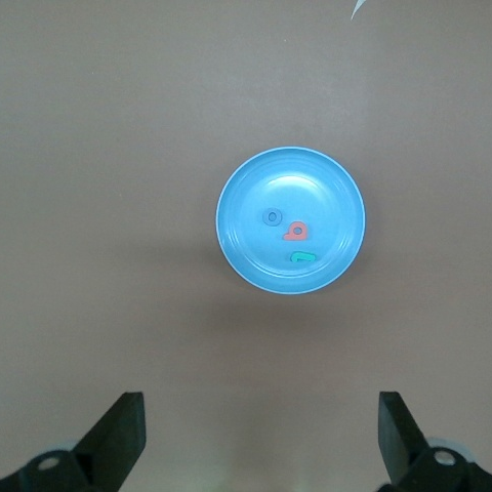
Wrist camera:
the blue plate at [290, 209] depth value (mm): 543
